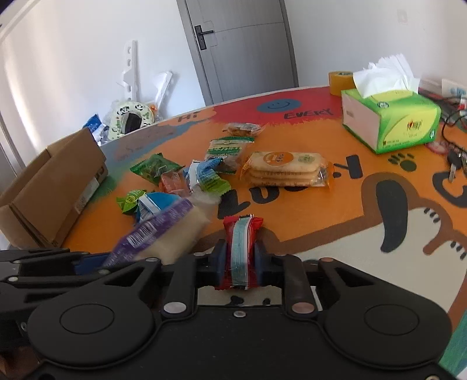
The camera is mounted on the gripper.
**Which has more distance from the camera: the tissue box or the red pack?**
I'd go with the tissue box.

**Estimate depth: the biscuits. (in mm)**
The biscuits sit about 209 millimetres away.

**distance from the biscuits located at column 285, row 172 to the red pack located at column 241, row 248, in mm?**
Looks like 110 millimetres.

